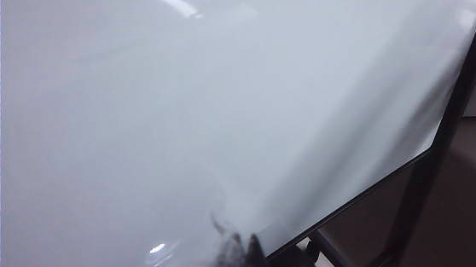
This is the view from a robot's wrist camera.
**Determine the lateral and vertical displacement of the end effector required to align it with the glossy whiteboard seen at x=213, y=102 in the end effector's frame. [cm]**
4.9 left, then 8.4 down

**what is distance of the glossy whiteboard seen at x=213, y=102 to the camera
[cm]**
32.5

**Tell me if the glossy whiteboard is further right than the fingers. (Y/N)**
N

